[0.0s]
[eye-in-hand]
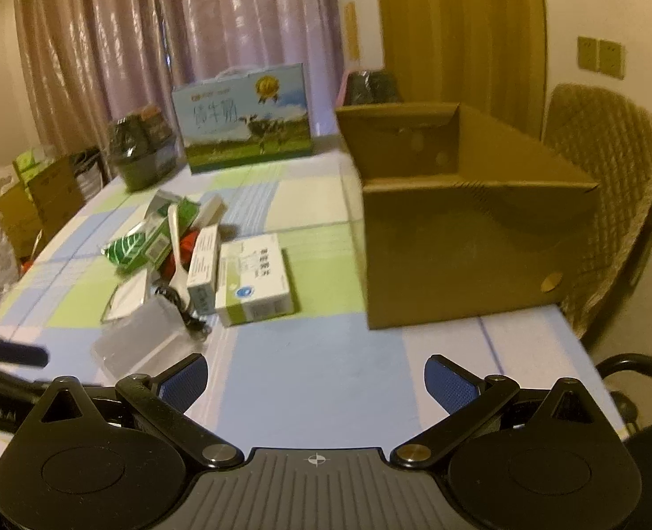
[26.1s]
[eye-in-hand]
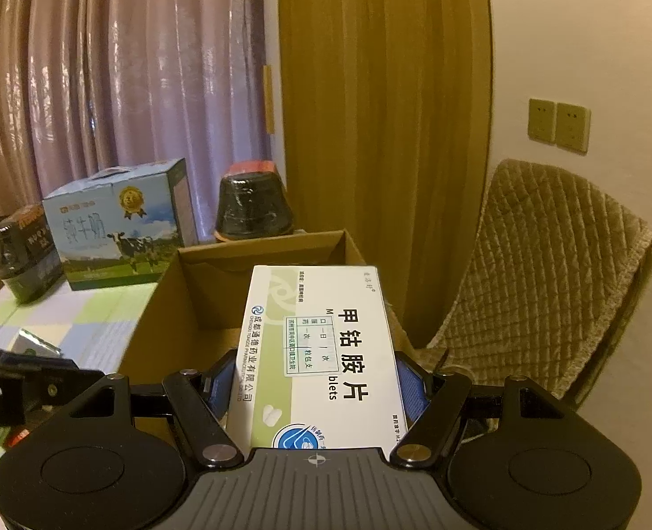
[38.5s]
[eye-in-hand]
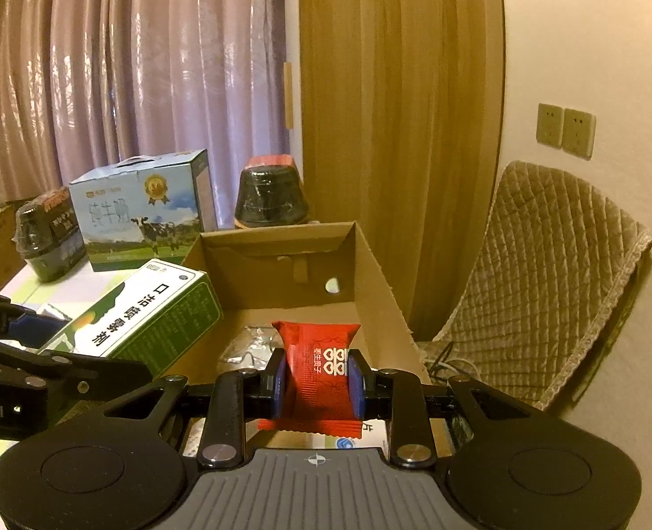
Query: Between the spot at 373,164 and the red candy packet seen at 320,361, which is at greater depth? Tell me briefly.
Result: Probably the spot at 373,164.
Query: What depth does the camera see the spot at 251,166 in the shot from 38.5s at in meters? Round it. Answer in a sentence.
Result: It's roughly 0.53 metres from the lens.
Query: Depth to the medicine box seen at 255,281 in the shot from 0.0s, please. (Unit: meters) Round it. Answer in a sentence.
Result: The depth is 0.31 metres.
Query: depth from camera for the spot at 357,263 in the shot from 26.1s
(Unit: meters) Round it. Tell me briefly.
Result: Depth: 0.34 metres.
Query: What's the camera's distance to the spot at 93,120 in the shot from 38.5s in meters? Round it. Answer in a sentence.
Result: That's 1.16 metres.
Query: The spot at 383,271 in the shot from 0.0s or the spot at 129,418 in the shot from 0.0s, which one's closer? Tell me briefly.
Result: Closer: the spot at 129,418 in the shot from 0.0s
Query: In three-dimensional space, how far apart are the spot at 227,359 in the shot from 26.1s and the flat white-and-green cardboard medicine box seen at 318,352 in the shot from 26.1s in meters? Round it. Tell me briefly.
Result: 0.03 metres or so.
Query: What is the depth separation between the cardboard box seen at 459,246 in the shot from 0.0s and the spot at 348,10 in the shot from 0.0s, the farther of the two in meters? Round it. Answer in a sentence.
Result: My estimate is 0.64 metres.
